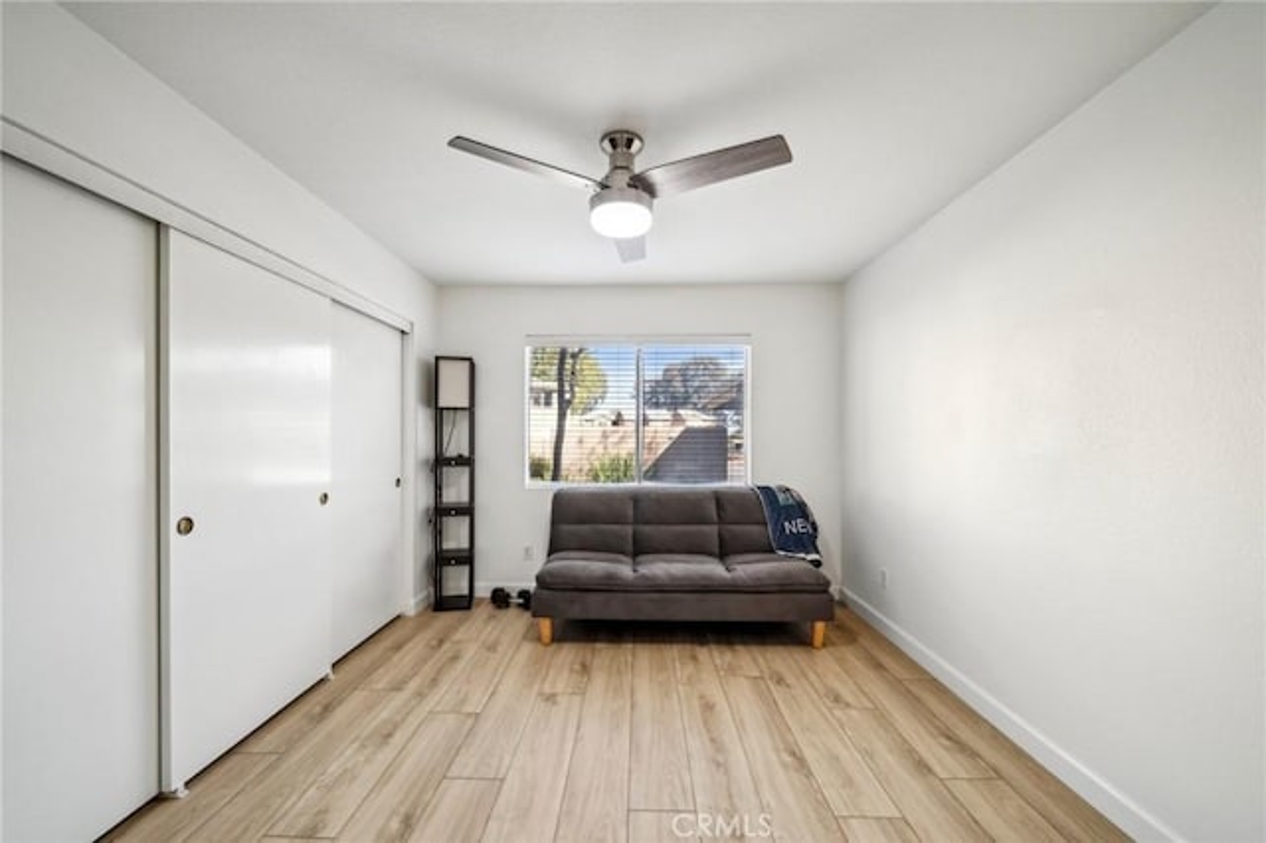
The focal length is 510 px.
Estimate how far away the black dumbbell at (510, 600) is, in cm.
382.2
